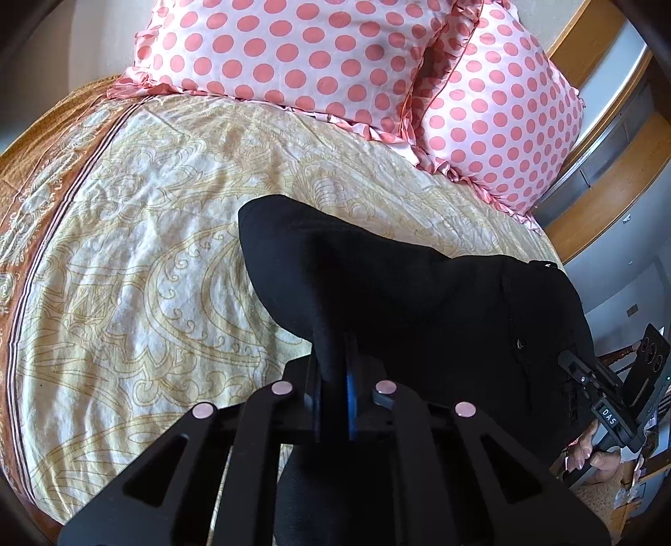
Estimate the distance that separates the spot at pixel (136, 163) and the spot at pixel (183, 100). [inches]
about 6.0 in

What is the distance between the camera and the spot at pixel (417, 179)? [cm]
about 34.1 cm

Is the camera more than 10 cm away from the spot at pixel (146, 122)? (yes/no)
yes

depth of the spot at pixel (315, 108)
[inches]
about 12.2 in

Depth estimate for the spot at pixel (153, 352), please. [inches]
about 4.5 in

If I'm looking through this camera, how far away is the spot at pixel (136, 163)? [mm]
about 170 mm

